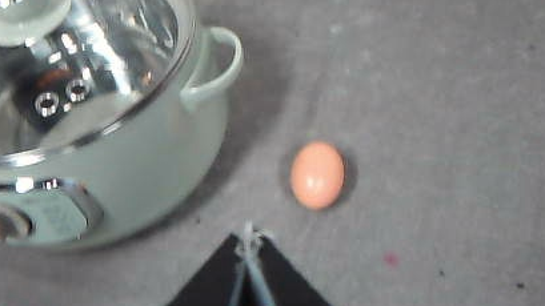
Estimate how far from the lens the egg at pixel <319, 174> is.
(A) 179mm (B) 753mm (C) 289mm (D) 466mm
D
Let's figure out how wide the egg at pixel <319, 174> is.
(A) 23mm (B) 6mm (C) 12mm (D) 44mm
D
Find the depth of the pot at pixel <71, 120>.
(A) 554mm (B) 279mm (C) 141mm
A
